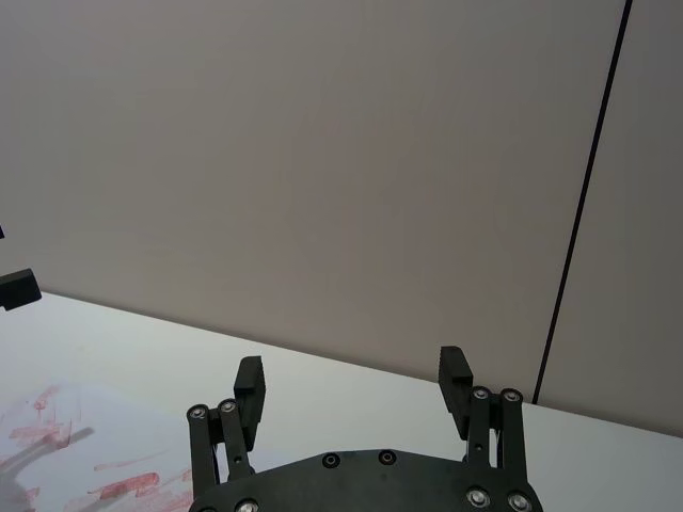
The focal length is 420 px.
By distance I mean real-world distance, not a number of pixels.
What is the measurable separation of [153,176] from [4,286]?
0.317m

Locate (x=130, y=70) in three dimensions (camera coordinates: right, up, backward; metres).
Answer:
(-0.252, 0.220, -0.492)

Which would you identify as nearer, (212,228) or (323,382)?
(323,382)

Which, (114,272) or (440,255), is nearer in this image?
(440,255)

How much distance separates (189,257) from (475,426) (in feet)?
1.565

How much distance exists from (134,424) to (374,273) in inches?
11.11

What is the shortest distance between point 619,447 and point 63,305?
70.5 cm

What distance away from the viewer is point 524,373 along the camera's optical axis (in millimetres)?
456

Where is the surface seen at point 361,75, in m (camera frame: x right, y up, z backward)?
(0.018, 0.183, -0.421)

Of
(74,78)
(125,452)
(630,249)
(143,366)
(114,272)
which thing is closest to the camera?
(125,452)

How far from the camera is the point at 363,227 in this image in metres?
0.463

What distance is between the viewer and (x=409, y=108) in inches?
16.41

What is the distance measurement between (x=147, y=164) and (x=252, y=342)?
25.9 centimetres

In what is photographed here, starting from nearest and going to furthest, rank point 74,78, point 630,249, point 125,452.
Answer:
point 125,452, point 630,249, point 74,78

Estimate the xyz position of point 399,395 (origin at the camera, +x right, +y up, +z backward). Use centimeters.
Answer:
(5.9, -14.8, -44.4)

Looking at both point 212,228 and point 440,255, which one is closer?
point 440,255

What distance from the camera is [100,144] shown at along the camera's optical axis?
1.746ft

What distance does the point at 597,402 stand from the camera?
17.37 inches

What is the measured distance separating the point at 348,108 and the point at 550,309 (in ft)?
0.967

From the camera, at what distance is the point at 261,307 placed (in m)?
0.529

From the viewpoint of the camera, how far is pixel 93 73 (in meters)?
0.508

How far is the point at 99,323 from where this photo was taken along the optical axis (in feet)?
1.820

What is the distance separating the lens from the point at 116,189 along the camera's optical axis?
54.5 cm
